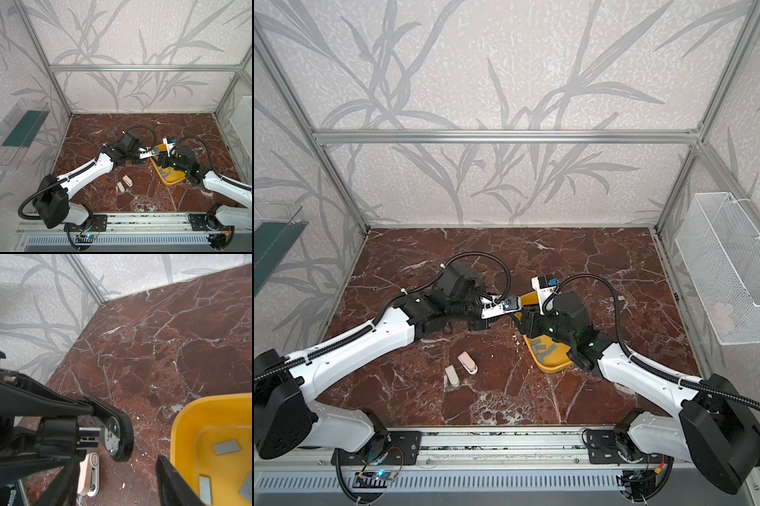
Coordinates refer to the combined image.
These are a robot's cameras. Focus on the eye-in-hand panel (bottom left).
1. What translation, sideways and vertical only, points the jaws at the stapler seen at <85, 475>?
0.053 m left / 0.168 m down
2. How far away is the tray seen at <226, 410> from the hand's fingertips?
~0.168 m
